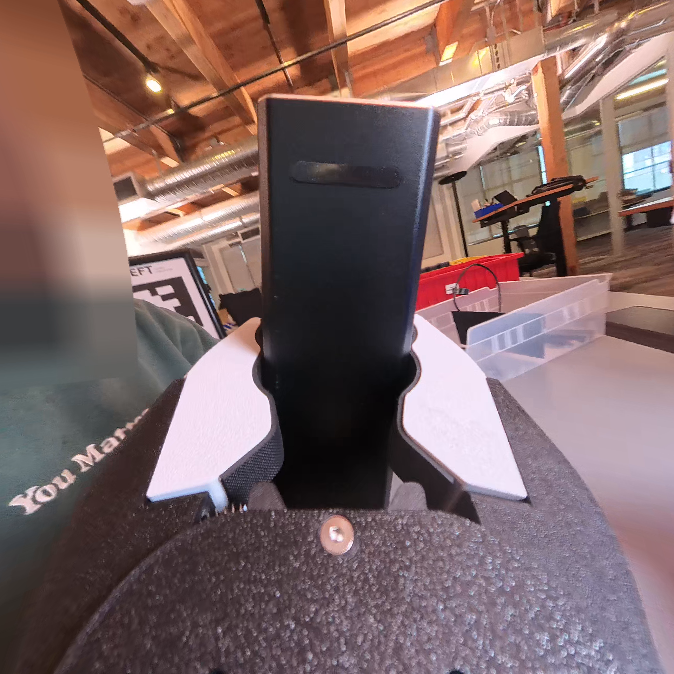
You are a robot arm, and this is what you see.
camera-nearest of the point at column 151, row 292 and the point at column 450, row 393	the point at column 450, row 393
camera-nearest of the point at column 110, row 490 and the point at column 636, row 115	the point at column 110, row 490
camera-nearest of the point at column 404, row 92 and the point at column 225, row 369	the point at column 225, row 369
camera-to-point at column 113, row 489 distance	6.0 cm
